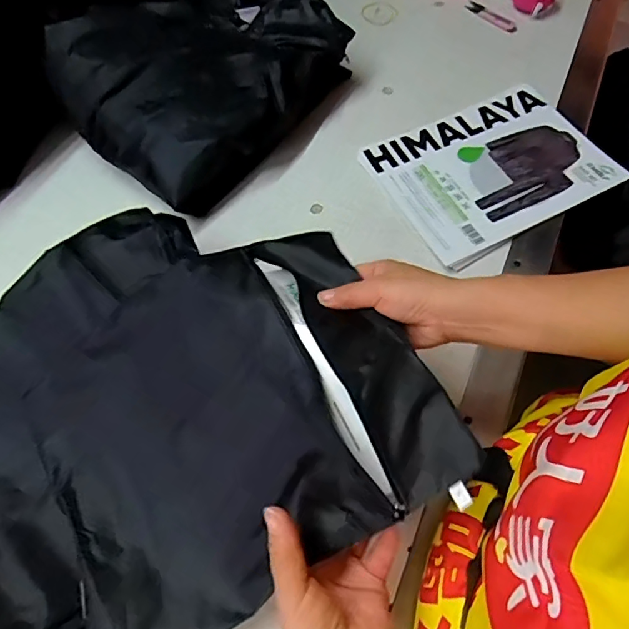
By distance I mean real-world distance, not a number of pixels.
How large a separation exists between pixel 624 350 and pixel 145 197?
0.544 m

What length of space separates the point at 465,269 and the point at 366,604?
1.155 feet

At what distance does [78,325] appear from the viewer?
48.0 cm

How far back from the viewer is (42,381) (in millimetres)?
476

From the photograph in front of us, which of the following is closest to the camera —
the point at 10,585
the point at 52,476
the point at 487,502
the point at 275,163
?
the point at 487,502

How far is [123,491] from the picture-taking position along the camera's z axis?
420mm

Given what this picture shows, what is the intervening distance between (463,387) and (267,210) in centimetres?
32.2

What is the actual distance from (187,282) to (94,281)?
4.39 inches

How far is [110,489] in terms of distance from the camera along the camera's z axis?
424 millimetres

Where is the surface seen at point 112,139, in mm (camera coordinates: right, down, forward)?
(-236, -210, 621)

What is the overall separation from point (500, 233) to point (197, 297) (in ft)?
1.154

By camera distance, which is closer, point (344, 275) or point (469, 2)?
point (344, 275)

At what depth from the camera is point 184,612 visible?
1.237ft

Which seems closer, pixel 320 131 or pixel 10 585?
pixel 10 585

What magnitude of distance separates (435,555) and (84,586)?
260 millimetres

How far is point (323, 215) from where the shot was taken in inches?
24.12

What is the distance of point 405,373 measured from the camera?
1.158 feet

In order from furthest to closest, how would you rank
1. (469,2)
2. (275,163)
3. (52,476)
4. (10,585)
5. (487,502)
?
(469,2) > (275,163) > (52,476) > (10,585) > (487,502)

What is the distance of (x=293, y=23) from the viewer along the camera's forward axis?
639 mm

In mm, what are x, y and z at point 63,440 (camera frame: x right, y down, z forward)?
(-204, 103, 449)

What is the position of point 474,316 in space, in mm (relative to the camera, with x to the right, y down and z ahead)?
(122, 1, 364)

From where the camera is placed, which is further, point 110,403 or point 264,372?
point 110,403

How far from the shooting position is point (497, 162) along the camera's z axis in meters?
0.615
